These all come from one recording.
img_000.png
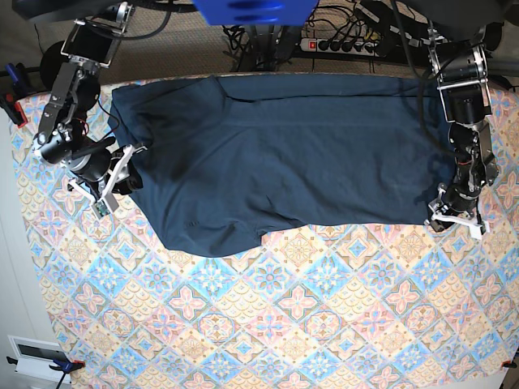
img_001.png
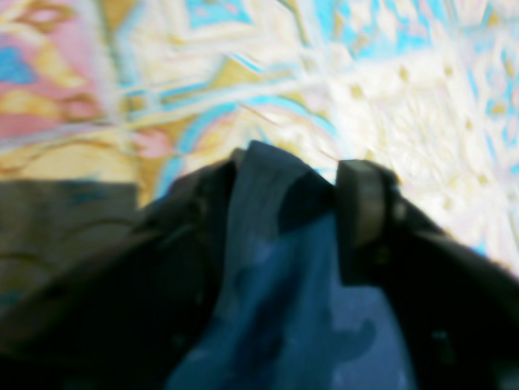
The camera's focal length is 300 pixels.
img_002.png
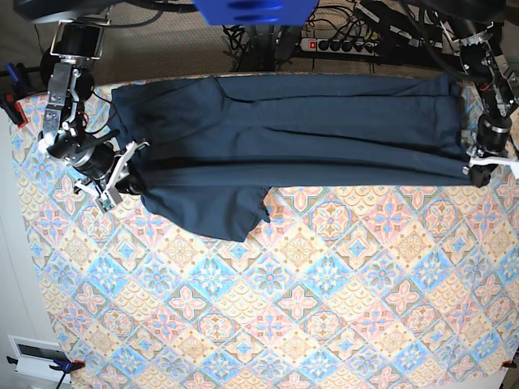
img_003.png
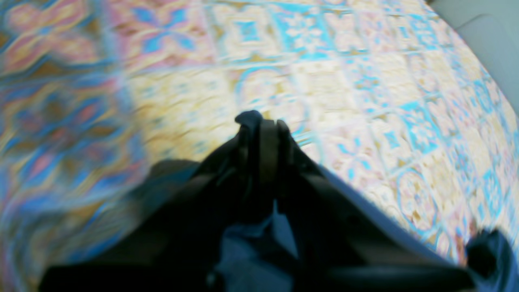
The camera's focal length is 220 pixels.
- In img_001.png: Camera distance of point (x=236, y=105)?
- 4.0 inches
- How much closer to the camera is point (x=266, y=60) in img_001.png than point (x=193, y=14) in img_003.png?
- 4.7 inches
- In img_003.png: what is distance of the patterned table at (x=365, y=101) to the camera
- 12.3 inches
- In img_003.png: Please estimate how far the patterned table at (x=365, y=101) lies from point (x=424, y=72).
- 8.4 inches
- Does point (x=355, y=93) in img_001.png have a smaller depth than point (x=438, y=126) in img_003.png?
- yes
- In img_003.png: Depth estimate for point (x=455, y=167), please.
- 15.0 inches
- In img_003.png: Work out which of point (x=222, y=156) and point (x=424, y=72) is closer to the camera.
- point (x=222, y=156)
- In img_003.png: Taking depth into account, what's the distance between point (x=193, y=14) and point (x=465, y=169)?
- 19.8 inches
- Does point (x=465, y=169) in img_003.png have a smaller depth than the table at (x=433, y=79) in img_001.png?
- no
